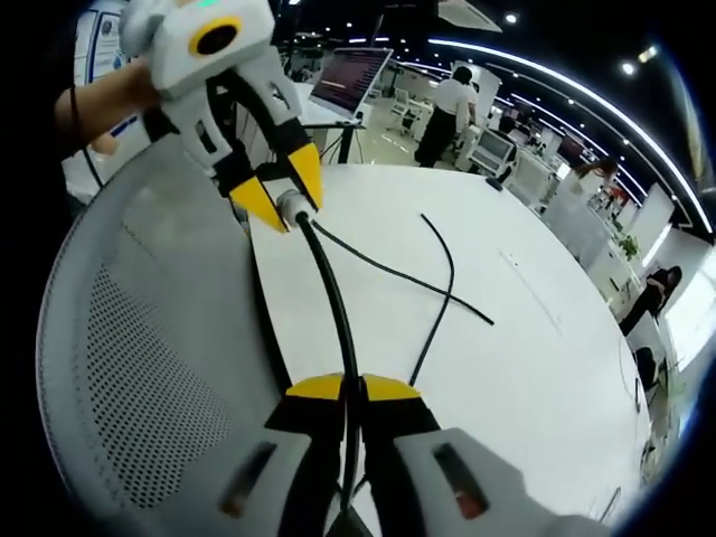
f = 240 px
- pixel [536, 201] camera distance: 1.768 m
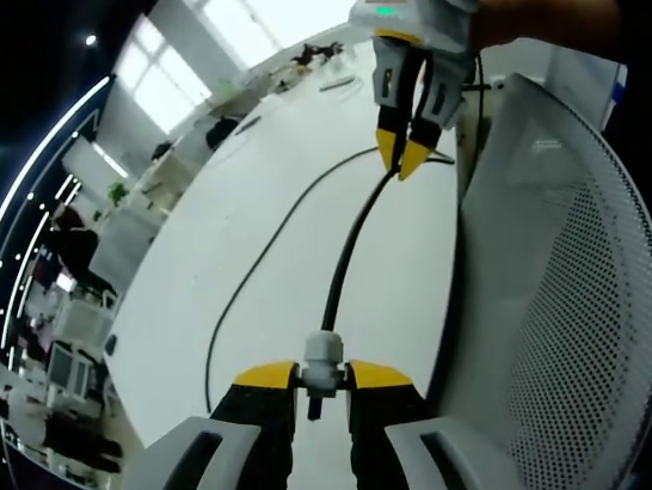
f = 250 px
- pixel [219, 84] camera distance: 2.257 m
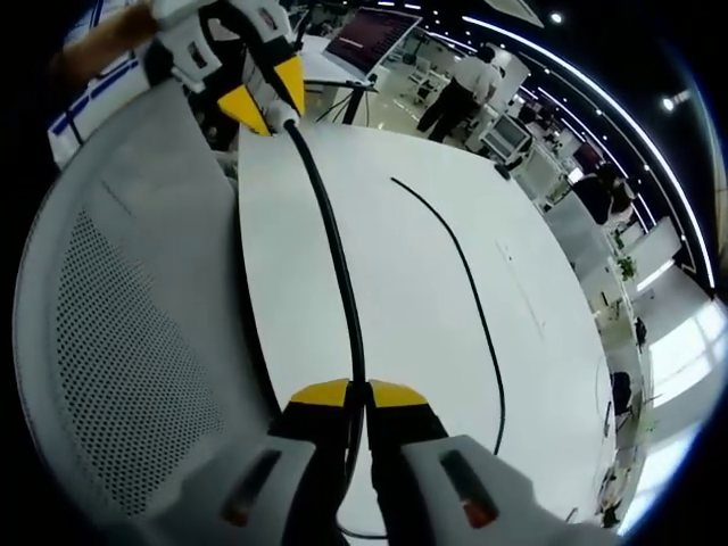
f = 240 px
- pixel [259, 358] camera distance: 0.260 m
